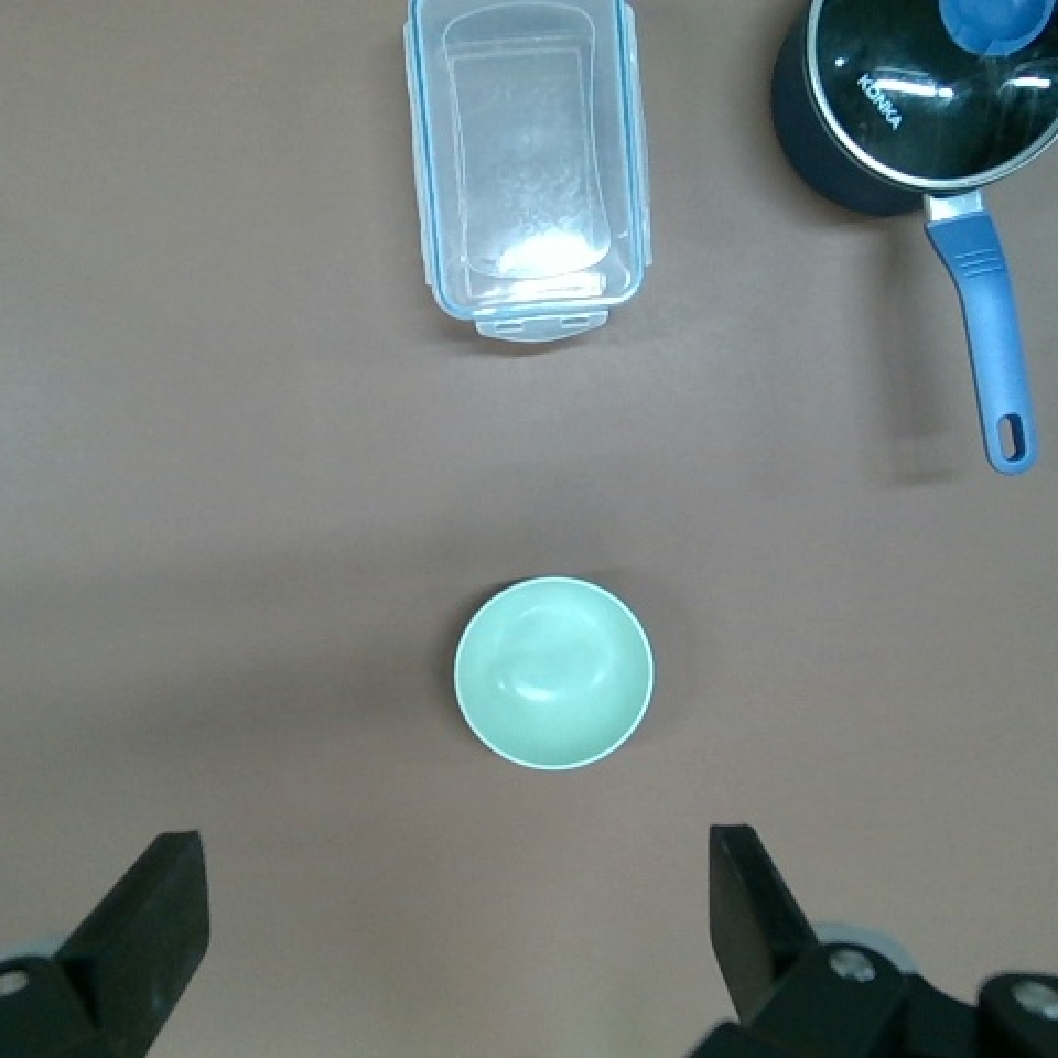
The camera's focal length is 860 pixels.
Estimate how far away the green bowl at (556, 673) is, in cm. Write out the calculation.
Actual size ≈ 13.9 cm
Edges: (455, 673), (653, 673)
Size in the image = 653 − 455 = 198 px
Depth = focal length × actual size / size in the image = 860 × 13.9 / 198 = 60.4 cm
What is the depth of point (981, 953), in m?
0.651
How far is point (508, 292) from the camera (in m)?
0.540
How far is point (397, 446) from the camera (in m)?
0.605
